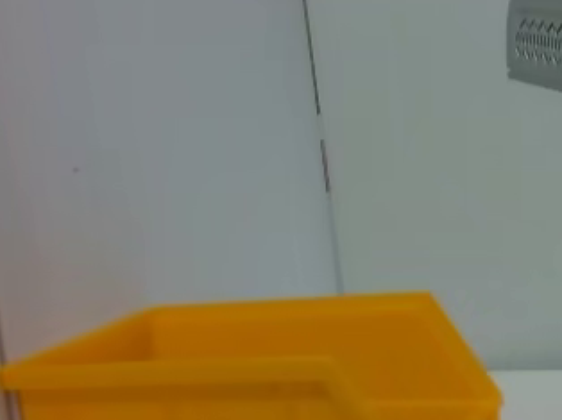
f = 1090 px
Does the surface at (86, 133) appear deeper in the image than the surface at (255, 292)?
[a] No [b] Yes
=> [a]
How much distance separates the camera from the surface at (72, 226)?
[a] 61.8cm [b] 254.4cm [c] 30.5cm [d] 125.4cm
=> [a]
From this vantage point, how far off is the surface at (42, 45)?
[a] 16.5cm [b] 39.3cm [c] 60.7cm [d] 25.4cm
=> [c]
If I'm looking through this camera, how far away is the surface at (319, 122)?
[a] 91.5cm [b] 59.3cm
=> [a]
Say the depth of the surface at (233, 129).
[a] 50.3cm [b] 78.6cm [c] 122.9cm
=> [b]
